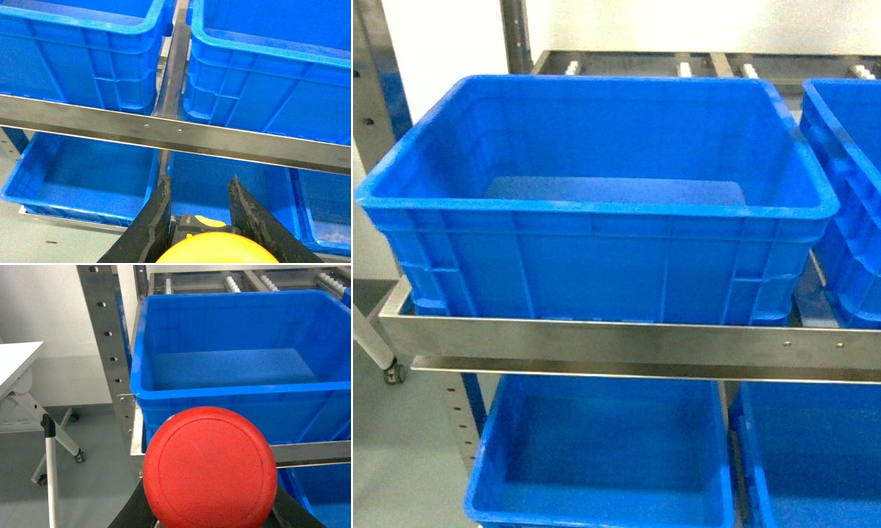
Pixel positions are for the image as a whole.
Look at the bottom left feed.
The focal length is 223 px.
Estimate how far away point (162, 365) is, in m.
0.563
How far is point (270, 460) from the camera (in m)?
0.064
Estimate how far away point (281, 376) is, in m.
0.540
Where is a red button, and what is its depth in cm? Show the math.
Position in the image: (209, 467)
Edge pixels: (143, 467), (276, 467)
Size in the image = 276 - 143 = 133 px
Physical size ≈ 3.8 cm
Distance = focal length × physical size / size in the image = 223 × 3.8 / 133 = 6.4 cm
